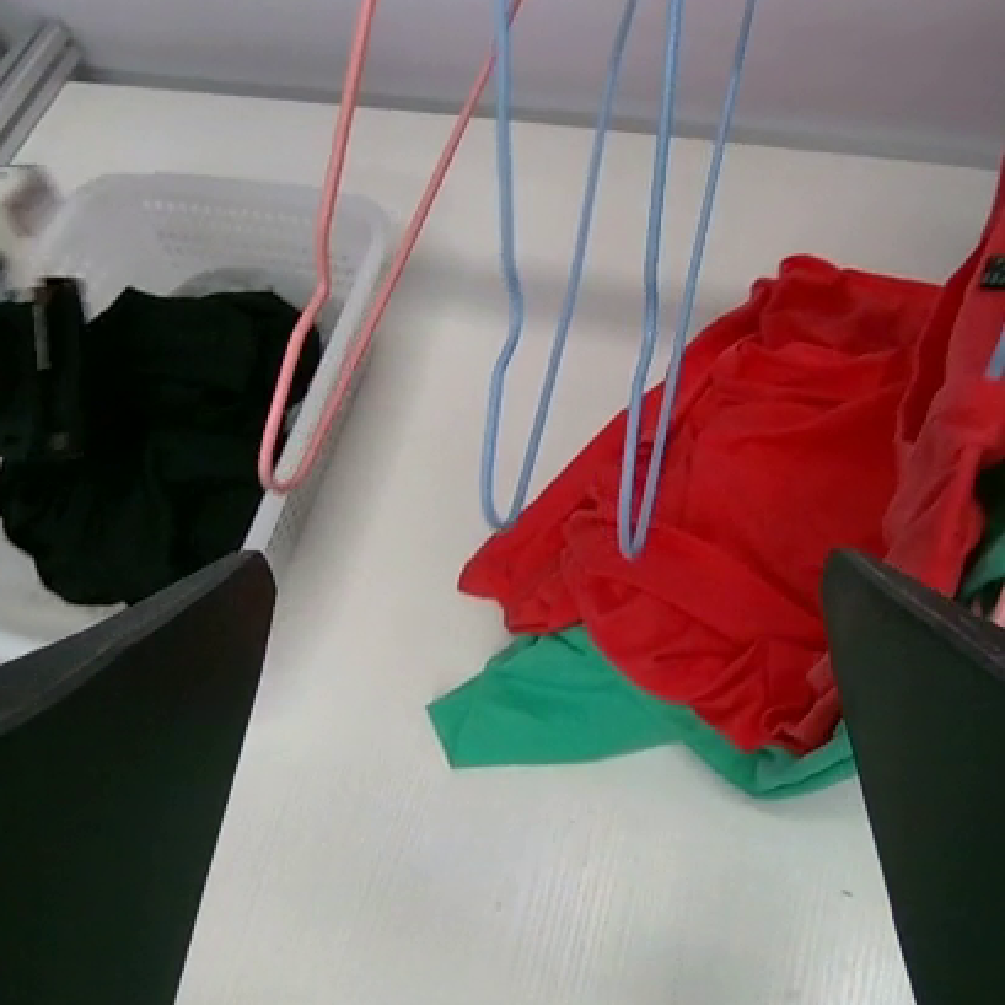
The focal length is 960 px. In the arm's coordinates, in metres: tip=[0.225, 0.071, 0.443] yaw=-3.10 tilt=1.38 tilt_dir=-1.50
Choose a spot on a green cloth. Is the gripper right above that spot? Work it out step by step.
Green cloth: at (551, 701)
Spot straight below the gripper: (669, 867)
Offset right in the picture ≈ -0.062 m
Offset up in the picture ≈ 0.089 m
Picture right, in the arm's axes = (cos(yaw), sin(yaw)) = (cos(-3.10), sin(-3.10)) = (-0.999, -0.042)
Picture up, in the arm's axes = (-sin(yaw), cos(yaw)) = (0.042, -0.999)
Move = offset right * picture right + offset up * picture up = -0.062 * (-0.999, -0.042) + 0.089 * (0.042, -0.999) = (0.066, -0.086) m
New position = tip + move = (0.225, 0.071) + (0.066, -0.086) = (0.291, -0.015) m
Distance to move = sqrt(0.066^2 + (-0.086)^2) = 0.108 m
Lined up (within 0.02 m)? 0.108 >= 0.02, so no
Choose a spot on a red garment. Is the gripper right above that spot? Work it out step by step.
Red garment: at (780, 473)
Spot straight below the gripper: (669, 867)
Offset right in the picture ≈ 0.080 m
Offset up in the picture ≈ 0.205 m
Picture right, in the arm's axes = (cos(yaw), sin(yaw)) = (cos(-3.10), sin(-3.10)) = (-0.999, -0.042)
Picture up, in the arm's axes = (-sin(yaw), cos(yaw)) = (0.042, -0.999)
Move = offset right * picture right + offset up * picture up = 0.080 * (-0.999, -0.042) + 0.205 * (0.042, -0.999) = (-0.071, -0.208) m
New position = tip + move = (0.225, 0.071) + (-0.071, -0.208) = (0.154, -0.137) m
Distance to move = sqrt((-0.071)^2 + (-0.208)^2) = 0.220 m
Lined up (within 0.02 m)? 0.220 >= 0.02, so no
